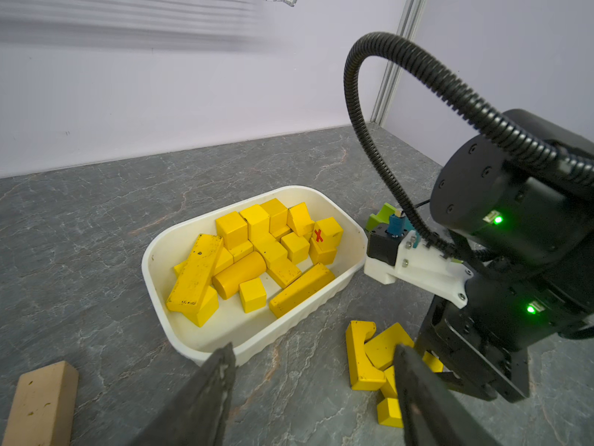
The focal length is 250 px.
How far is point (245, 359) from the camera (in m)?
0.25
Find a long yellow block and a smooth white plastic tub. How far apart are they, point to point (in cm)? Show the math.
Long yellow block: pixel (184, 301), depth ≈ 25.0 cm
Smooth white plastic tub: pixel (209, 339), depth ≈ 27.2 cm
Offset across the image ≈ 4.9 cm
Depth offset = 27.2 - 25.0 = 2.2 cm
Straight-line distance = sqrt(offset across the image^2 + depth offset^2) = sqrt(4.9^2 + 2.2^2) = 5.4 cm
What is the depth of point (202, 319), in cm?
27.5
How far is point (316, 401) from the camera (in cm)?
24.9
